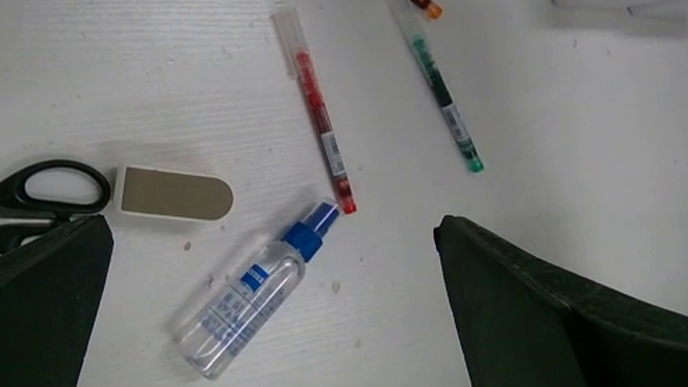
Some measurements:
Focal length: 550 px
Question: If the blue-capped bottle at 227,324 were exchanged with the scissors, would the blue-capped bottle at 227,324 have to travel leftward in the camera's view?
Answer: Yes.

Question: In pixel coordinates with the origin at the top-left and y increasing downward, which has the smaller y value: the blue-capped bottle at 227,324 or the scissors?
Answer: The scissors.

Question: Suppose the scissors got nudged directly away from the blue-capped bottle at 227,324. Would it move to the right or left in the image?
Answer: Left.

